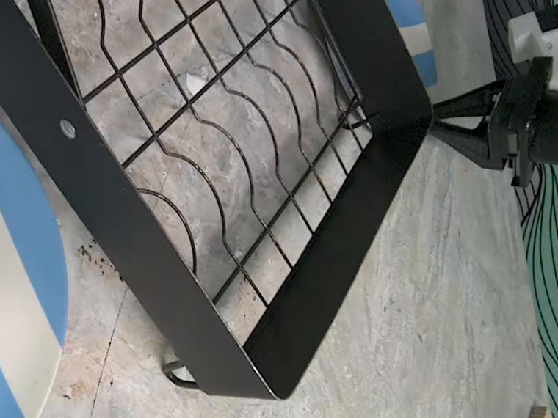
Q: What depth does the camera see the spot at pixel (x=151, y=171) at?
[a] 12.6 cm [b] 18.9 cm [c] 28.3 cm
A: c
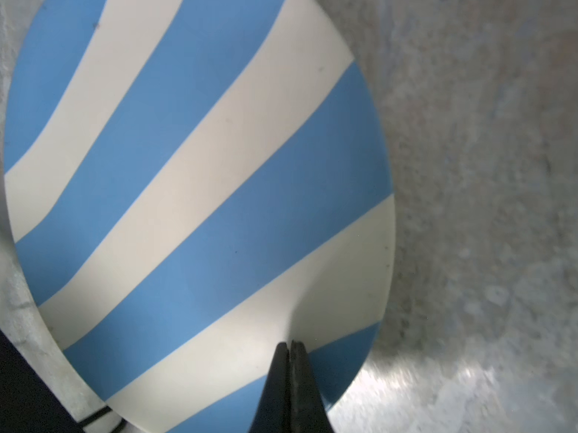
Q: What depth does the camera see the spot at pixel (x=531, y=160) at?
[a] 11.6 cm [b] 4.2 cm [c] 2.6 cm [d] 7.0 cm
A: d
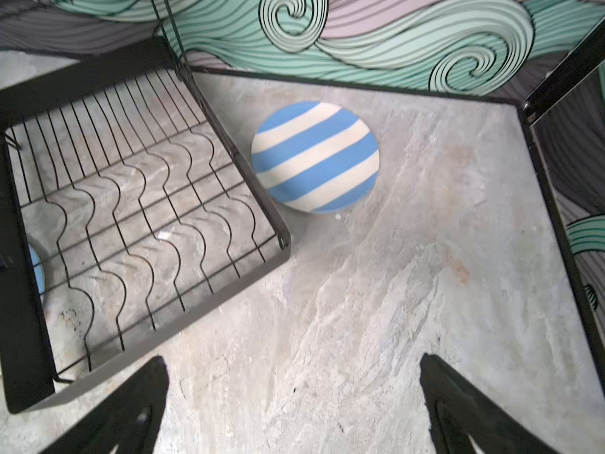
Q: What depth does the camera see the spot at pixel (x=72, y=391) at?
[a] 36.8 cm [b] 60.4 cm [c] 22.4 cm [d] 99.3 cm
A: c
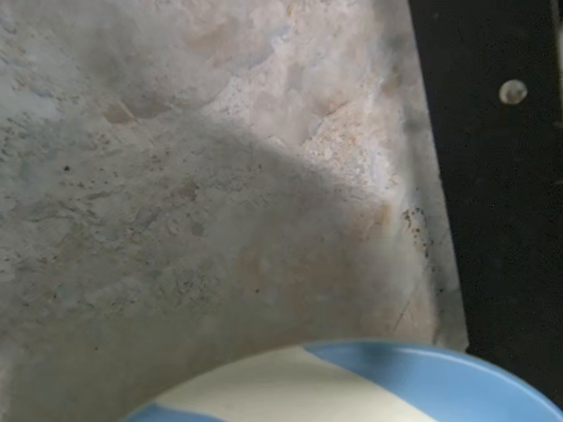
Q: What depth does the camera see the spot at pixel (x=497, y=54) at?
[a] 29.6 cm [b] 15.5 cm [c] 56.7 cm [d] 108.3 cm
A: b
